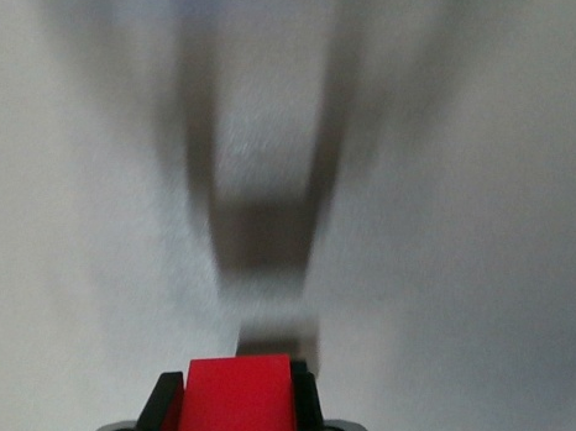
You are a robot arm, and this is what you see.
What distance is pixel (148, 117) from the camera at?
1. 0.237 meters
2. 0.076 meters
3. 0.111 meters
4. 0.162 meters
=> 4
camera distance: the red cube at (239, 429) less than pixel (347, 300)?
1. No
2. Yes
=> 2
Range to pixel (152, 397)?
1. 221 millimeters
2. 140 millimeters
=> 2
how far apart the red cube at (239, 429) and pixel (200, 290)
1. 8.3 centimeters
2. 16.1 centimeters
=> 1
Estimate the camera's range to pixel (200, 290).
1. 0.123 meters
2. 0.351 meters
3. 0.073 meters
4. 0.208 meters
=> 4
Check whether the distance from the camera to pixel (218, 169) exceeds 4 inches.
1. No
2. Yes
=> 2
